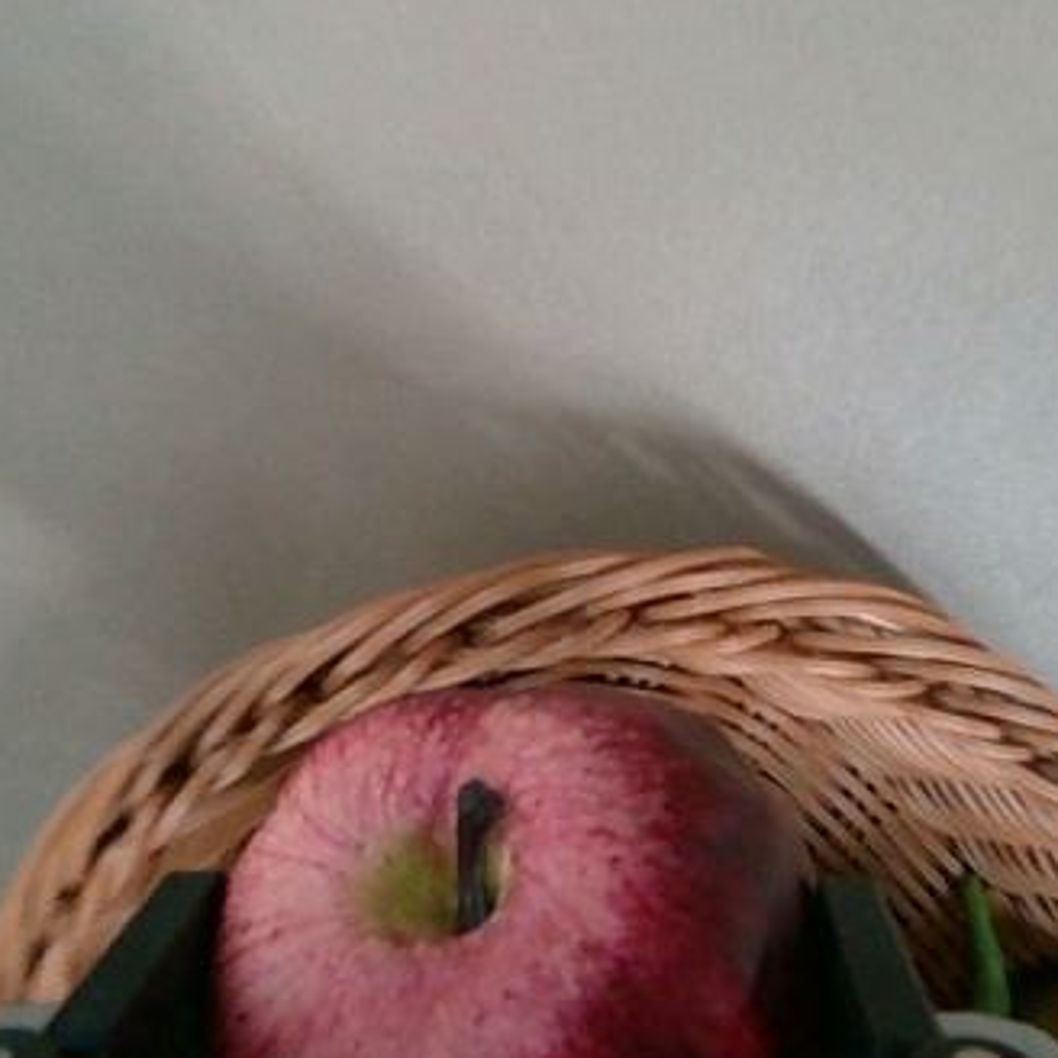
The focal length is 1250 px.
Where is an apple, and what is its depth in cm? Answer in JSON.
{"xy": [527, 888], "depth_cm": 13.2}
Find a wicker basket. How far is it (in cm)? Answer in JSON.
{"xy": [911, 714], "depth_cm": 22.5}
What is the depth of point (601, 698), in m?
0.153
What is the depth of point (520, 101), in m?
0.243
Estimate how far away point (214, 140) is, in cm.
23.9
